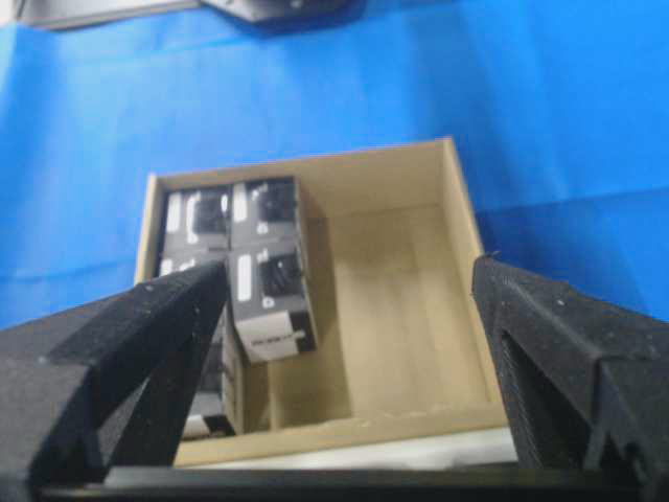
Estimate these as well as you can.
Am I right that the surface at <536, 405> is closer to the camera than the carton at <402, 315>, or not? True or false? True
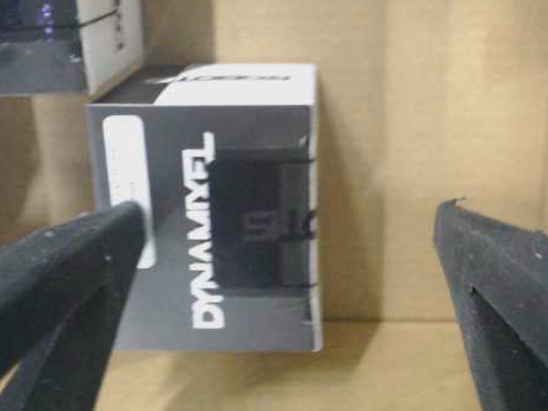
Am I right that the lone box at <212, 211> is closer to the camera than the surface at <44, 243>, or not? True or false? False
